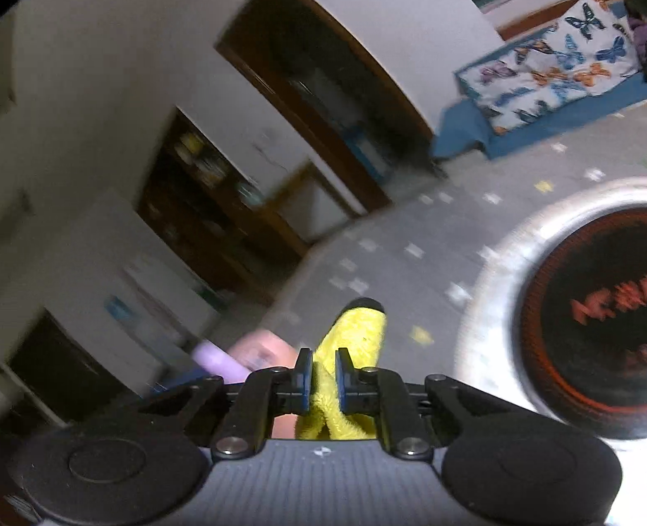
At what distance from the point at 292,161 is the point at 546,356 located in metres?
2.631

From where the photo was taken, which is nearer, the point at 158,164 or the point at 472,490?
the point at 472,490

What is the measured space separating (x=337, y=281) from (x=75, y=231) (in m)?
4.505

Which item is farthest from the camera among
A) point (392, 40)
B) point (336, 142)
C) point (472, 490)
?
point (336, 142)

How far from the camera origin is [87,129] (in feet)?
7.504

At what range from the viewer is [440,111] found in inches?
70.29

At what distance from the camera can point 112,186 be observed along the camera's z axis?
3784 mm

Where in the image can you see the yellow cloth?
(355, 338)

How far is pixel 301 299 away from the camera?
608 millimetres

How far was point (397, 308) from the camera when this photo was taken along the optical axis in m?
0.369

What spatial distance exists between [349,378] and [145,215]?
187.79 inches

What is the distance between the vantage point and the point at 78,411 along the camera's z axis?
2612 mm

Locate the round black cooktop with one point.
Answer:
(591, 318)

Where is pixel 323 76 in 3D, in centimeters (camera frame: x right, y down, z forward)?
(0.0, -255.9, 365.8)

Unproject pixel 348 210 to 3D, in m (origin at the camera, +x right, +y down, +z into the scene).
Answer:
(0.223, -0.468, 2.688)

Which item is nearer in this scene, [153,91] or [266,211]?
[266,211]

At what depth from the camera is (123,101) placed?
8.060 ft

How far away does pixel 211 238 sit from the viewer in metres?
4.002

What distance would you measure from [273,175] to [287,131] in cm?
50.6
